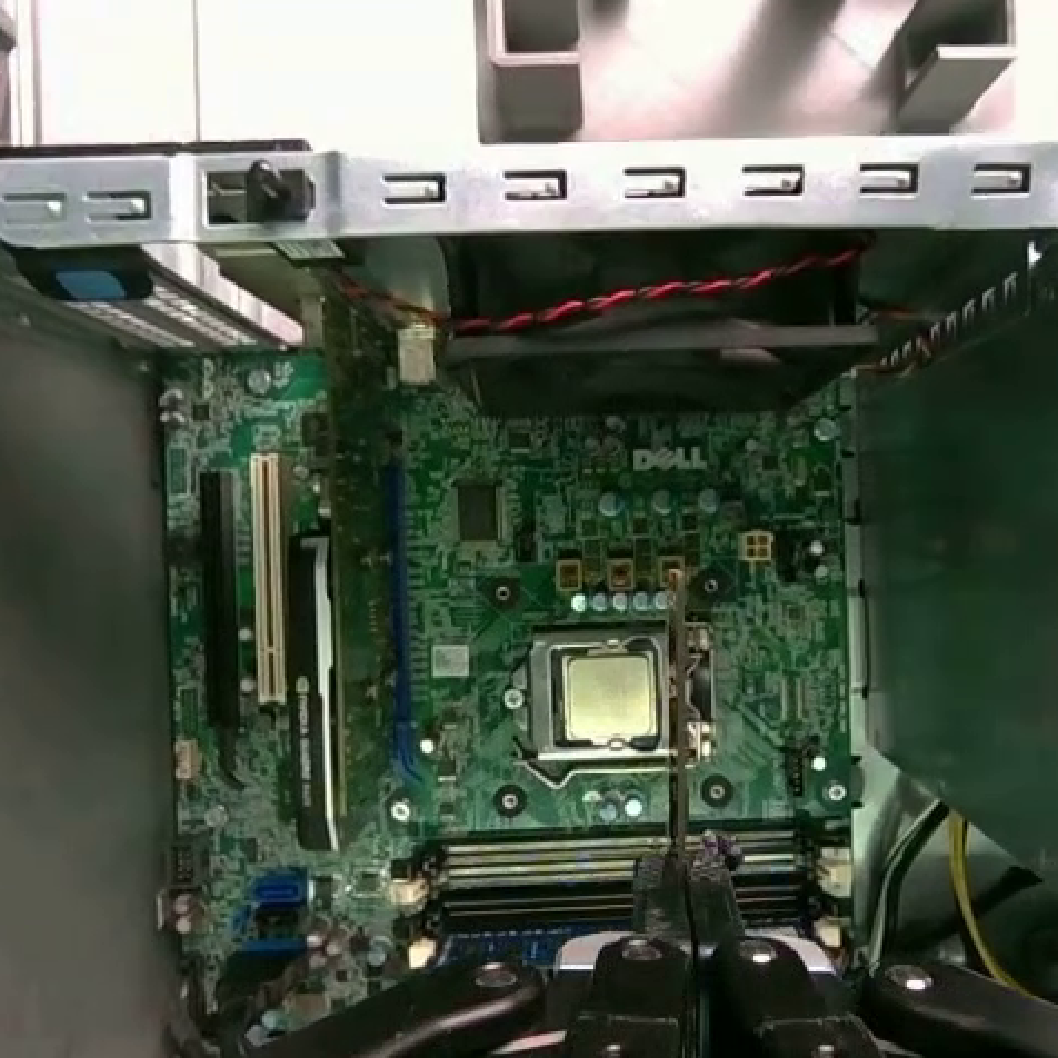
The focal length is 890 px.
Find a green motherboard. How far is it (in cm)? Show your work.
Pixel: (478, 601)
Edge pixels: (173, 666), (846, 651)
Apparent span = √((846 - 173)² + (666 - 651)²) = 673 px
Actual span ≈ 24.3 cm
Distance from the camera = focal length × actual span / apparent span = 890 × 24.3 / 673 = 32.1 cm
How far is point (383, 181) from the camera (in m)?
0.16
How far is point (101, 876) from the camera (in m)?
0.27
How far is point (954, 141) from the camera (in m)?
0.16
